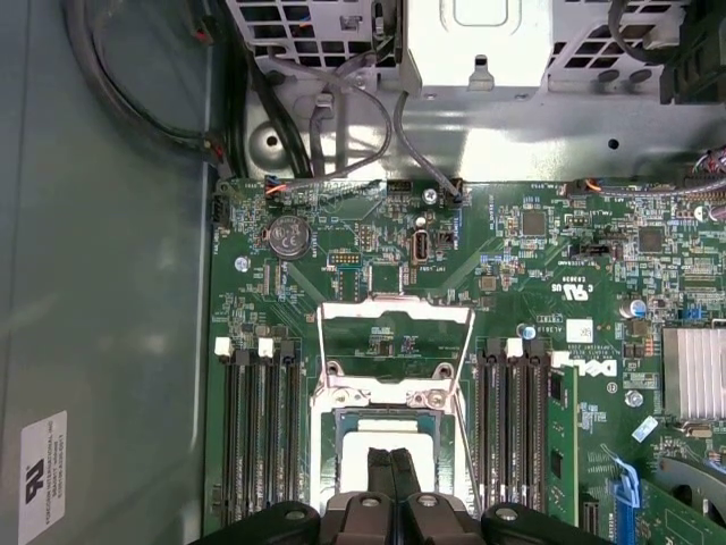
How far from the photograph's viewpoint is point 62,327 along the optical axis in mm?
124

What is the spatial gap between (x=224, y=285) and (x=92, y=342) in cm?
9.2

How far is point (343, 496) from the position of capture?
11.0cm

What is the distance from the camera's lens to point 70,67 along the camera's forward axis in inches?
4.98

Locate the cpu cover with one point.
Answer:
[397,308]

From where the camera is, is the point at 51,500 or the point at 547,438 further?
the point at 547,438

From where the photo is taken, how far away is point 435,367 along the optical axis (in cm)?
22.2

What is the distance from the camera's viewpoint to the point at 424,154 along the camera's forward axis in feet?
0.796

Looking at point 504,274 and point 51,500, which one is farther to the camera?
point 504,274

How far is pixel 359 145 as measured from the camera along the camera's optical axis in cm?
24.4

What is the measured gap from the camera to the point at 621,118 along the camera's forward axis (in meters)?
0.241

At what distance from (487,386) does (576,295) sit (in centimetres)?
6.4

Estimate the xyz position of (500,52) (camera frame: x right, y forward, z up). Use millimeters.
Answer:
(45, 146, 74)

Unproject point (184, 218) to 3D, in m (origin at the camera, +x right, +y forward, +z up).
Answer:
(-0.081, 0.203, 0.027)

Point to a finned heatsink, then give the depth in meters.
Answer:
(694,368), 0.208 meters

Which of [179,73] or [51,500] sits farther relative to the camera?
[179,73]

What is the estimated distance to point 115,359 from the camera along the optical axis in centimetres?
15.1

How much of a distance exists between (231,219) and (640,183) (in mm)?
208

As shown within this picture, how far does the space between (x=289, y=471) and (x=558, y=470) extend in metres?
0.125
